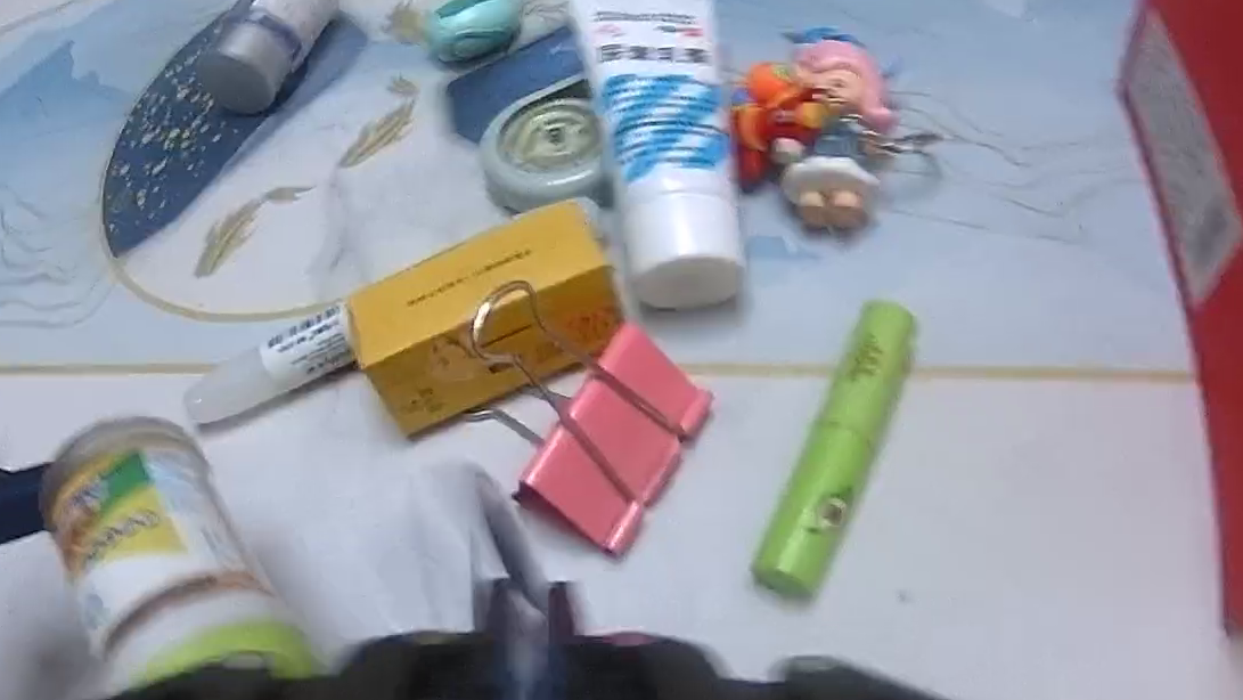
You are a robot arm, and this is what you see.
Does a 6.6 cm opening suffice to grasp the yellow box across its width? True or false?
True.
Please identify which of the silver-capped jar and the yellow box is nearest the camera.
The yellow box.
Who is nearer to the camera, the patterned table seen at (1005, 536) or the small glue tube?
The patterned table.
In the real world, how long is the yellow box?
7.0 cm.
